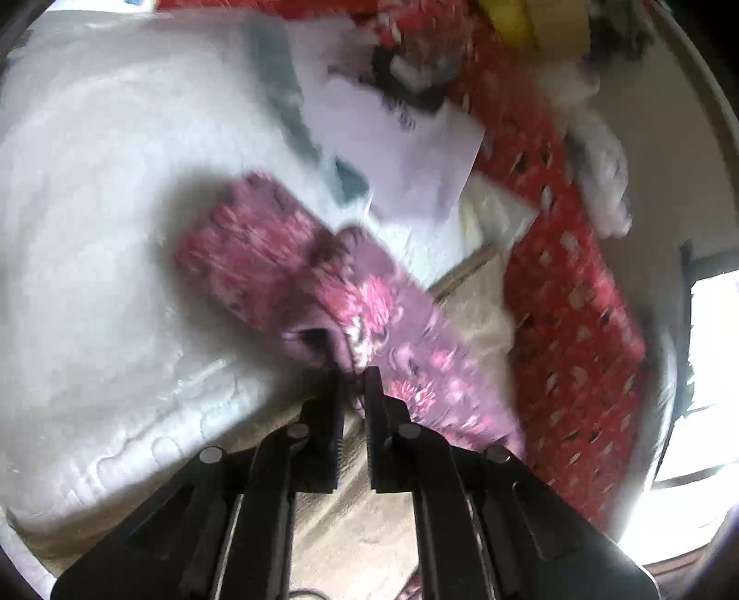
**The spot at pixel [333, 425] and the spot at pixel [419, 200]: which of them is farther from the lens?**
The spot at pixel [419, 200] is further away.

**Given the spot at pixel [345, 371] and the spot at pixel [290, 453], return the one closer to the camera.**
The spot at pixel [290, 453], by the look of it.

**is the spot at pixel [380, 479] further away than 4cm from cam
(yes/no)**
Yes

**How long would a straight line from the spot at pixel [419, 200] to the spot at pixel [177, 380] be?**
Straight line: 24.3cm.

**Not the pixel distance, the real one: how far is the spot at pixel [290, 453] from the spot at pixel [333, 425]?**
About 1.8cm apart.

